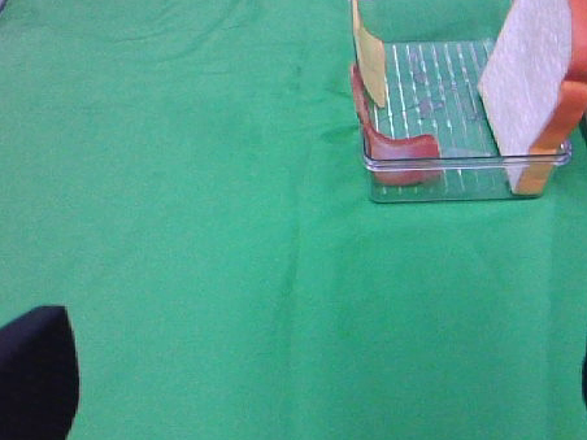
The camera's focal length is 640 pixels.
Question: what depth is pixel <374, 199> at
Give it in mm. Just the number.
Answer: 445

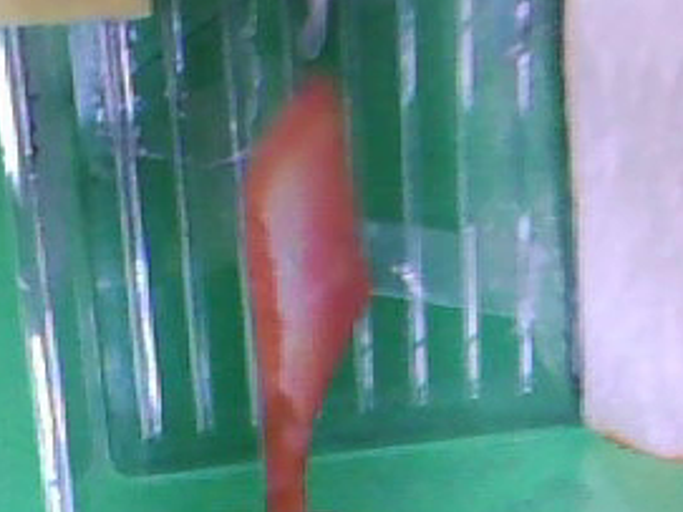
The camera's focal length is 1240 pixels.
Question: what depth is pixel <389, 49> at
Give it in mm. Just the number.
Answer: 238

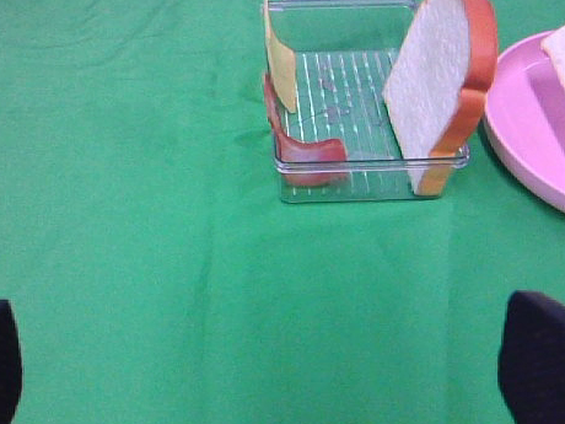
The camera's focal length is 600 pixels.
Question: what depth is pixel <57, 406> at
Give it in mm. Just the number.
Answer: 356

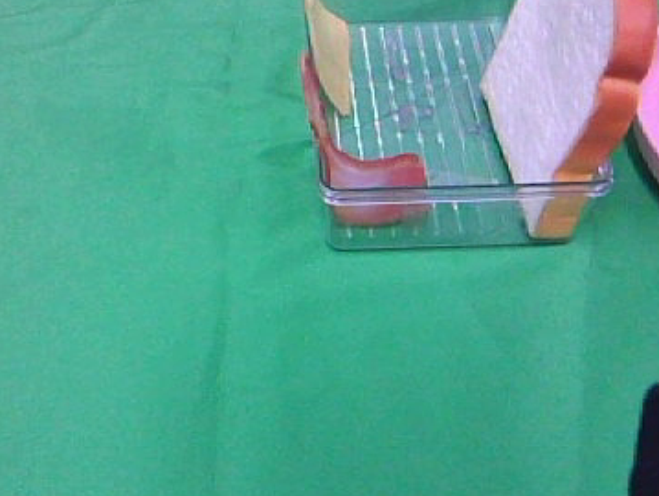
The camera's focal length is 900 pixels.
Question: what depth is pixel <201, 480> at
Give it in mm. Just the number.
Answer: 375

